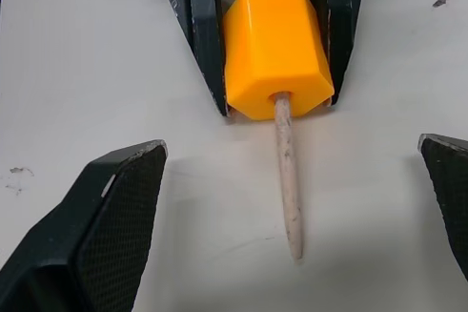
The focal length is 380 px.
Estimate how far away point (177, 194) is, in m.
0.11
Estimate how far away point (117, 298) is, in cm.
7.1
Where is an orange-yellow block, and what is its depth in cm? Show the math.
Location: (276, 54)
Edges: (225, 57), (322, 47)
Span in the image = sqrt((322 - 225)^2 + (57 - 47)^2) = 98 px
Physical span ≈ 2.7 cm
Depth = focal length * physical span / span in the image = 380 * 2.7 / 98 = 10.5 cm
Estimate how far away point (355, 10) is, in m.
0.11
